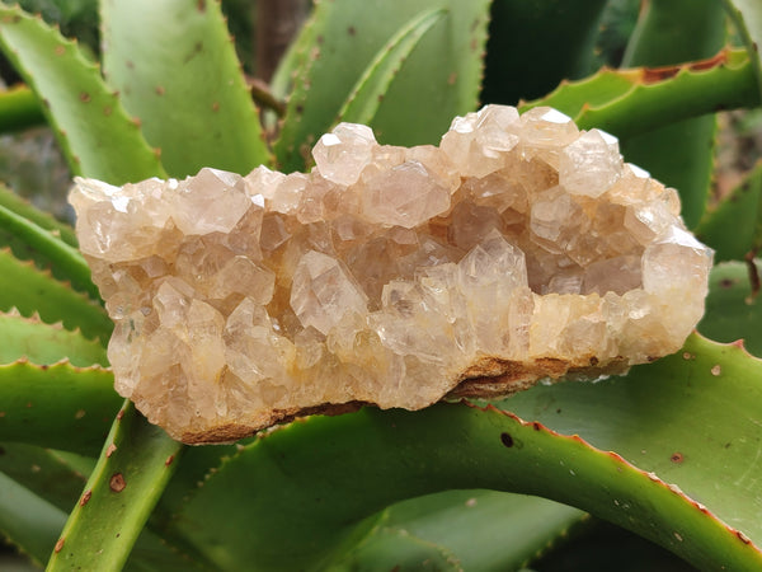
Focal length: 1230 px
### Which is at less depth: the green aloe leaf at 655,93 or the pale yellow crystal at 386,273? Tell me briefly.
The pale yellow crystal is closer to the camera.

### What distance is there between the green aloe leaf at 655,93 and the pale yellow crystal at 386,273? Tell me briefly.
Roughly 4.9 inches in a straight line.

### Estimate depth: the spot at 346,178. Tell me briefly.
Roughly 12.3 inches.

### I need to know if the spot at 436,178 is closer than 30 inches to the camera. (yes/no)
Yes.

